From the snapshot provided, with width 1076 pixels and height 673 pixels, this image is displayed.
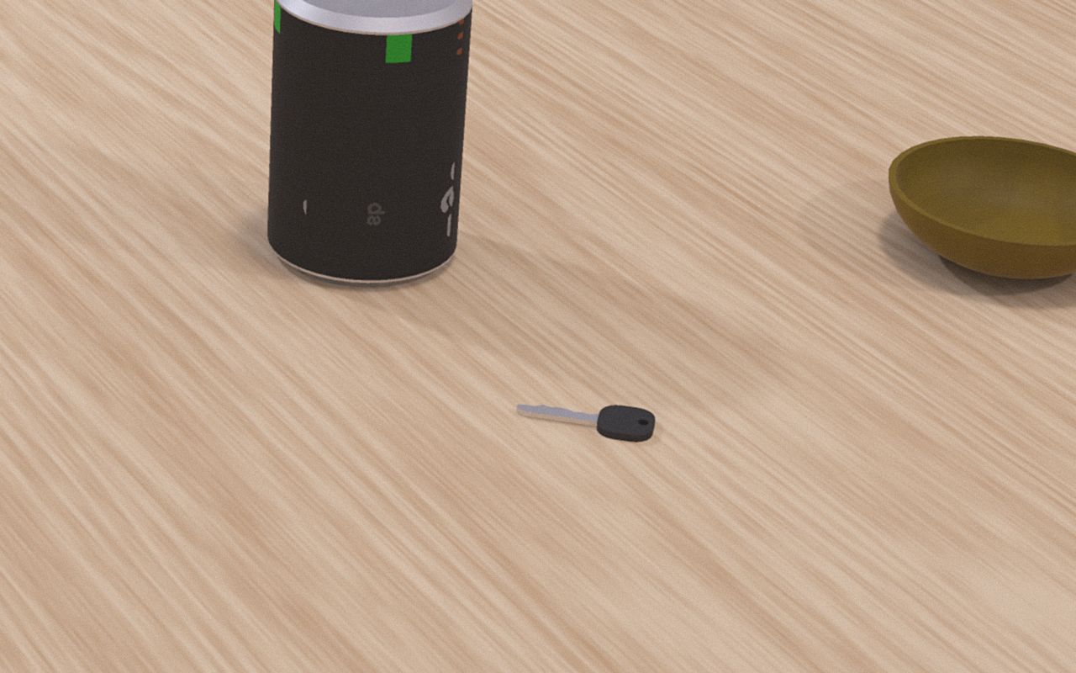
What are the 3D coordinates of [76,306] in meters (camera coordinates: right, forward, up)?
(-0.171, 1.016, 0.011)

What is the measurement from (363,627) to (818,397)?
0.742 ft

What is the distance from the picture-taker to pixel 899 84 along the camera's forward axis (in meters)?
1.264

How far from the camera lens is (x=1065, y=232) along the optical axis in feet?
3.689

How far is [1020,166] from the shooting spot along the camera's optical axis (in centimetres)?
114.5

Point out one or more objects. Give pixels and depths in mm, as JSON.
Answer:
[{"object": "can", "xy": [367, 137], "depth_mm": 1013}, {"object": "bowl", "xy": [991, 204], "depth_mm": 1141}]

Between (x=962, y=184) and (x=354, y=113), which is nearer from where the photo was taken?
(x=354, y=113)

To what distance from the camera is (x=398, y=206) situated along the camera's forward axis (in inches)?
40.51

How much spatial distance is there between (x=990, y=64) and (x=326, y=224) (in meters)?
0.402

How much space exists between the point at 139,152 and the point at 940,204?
13.06 inches

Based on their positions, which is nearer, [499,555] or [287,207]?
[499,555]

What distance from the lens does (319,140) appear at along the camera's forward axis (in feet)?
3.337

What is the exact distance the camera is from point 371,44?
39.18 inches

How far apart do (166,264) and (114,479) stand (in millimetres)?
159

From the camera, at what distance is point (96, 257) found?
105.2 centimetres

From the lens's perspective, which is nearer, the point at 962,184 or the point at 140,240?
the point at 140,240

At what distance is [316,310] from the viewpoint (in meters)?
1.027

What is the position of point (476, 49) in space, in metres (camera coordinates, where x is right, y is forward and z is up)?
(-0.028, 1.264, 0.132)
